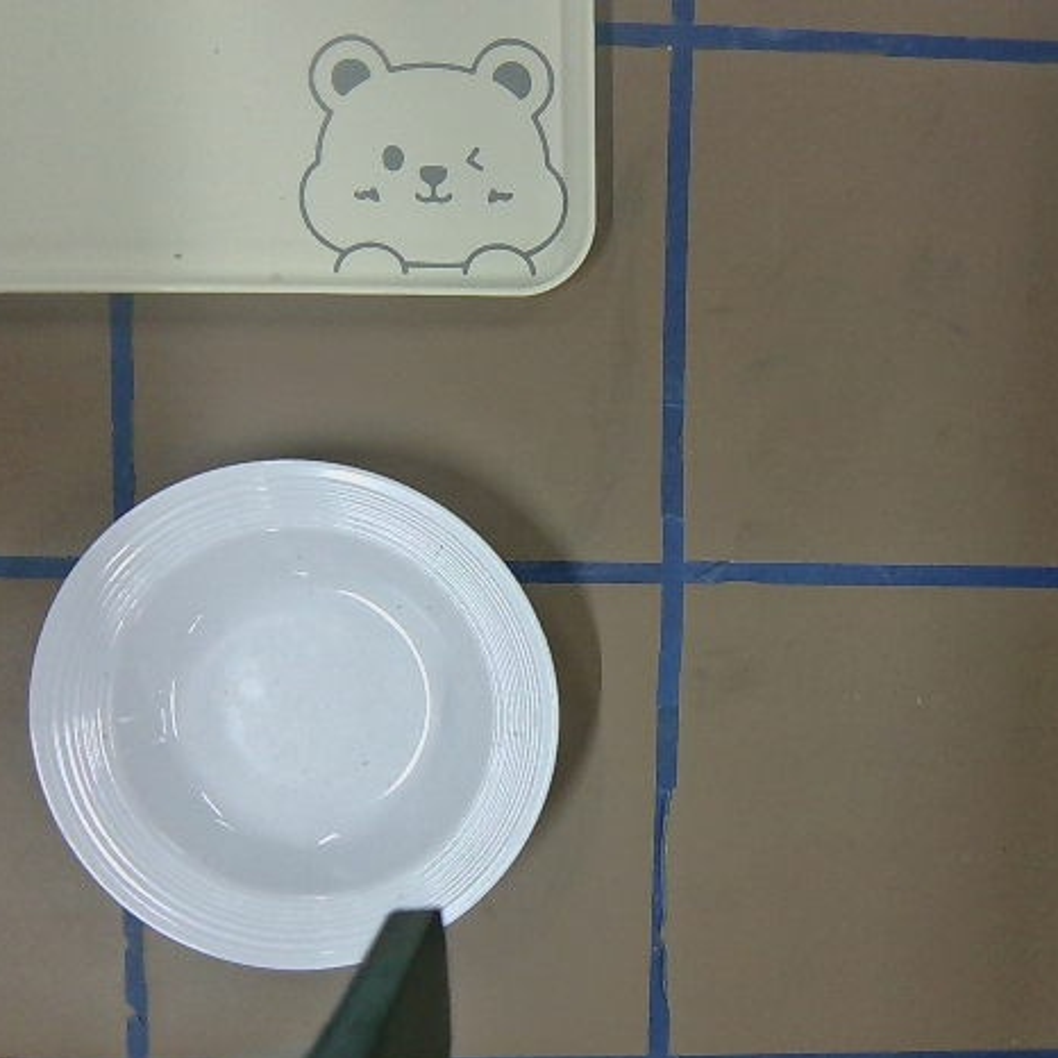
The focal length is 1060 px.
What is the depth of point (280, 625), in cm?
47.4
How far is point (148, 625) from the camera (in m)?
0.457
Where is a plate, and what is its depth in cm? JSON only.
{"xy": [294, 698], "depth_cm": 47.9}
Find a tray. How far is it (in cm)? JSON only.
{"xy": [150, 146], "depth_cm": 45.6}
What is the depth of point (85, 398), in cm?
46.8
